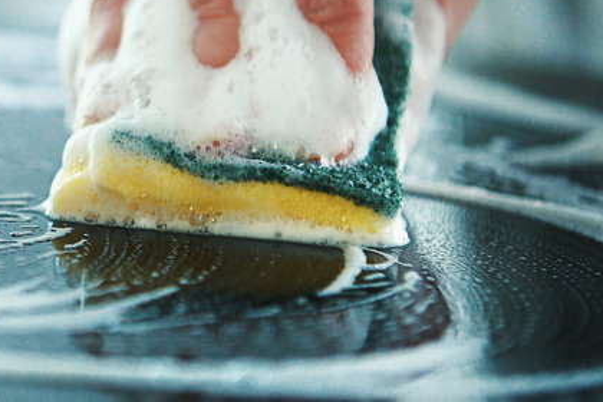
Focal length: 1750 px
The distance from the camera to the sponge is 0.412 m.
